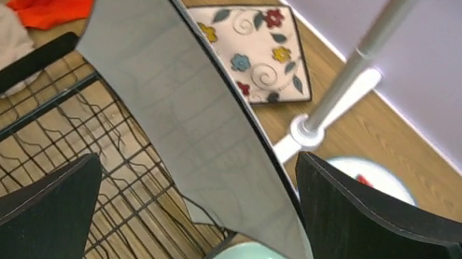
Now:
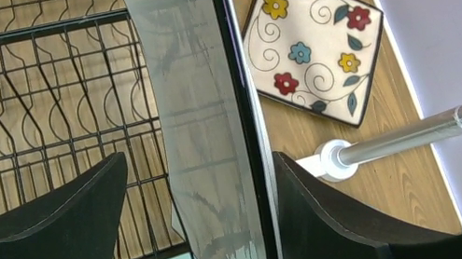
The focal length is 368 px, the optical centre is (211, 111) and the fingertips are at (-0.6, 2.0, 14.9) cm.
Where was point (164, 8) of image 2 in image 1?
[135, 55]
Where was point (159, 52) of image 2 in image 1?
[139, 93]
